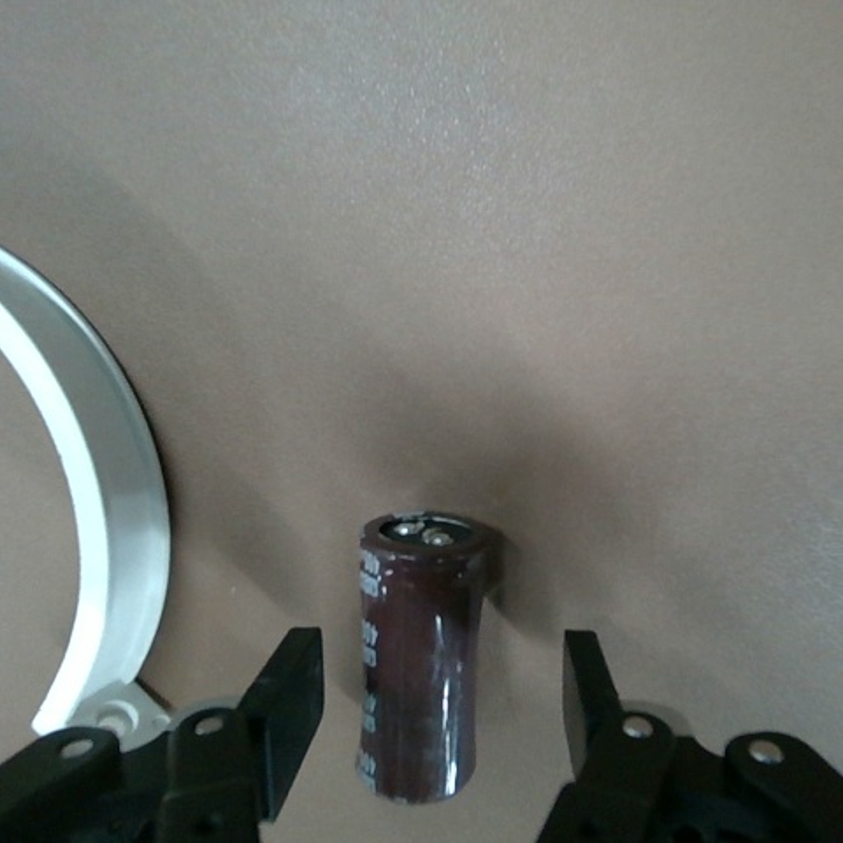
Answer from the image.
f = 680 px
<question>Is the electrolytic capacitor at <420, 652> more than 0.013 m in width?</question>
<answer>Yes</answer>
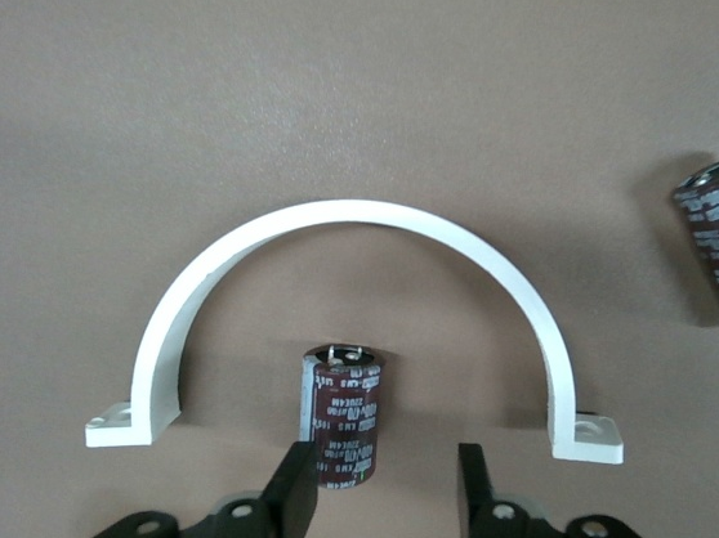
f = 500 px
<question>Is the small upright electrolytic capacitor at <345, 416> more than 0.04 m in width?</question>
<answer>No</answer>
